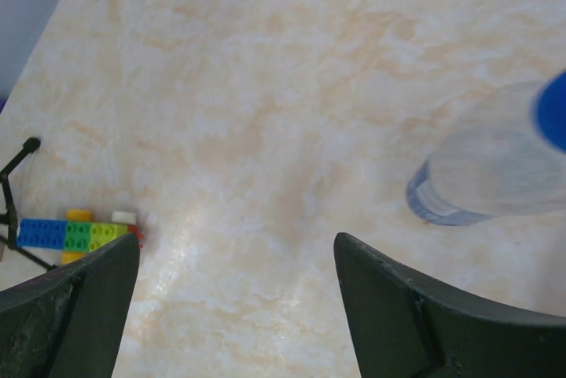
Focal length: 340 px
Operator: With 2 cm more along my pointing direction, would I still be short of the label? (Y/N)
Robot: Y
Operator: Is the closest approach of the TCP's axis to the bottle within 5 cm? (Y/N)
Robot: N
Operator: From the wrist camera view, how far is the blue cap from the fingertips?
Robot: 12.0 cm
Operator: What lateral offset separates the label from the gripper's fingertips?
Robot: right 12.3 cm
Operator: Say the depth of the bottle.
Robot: 13.8 cm
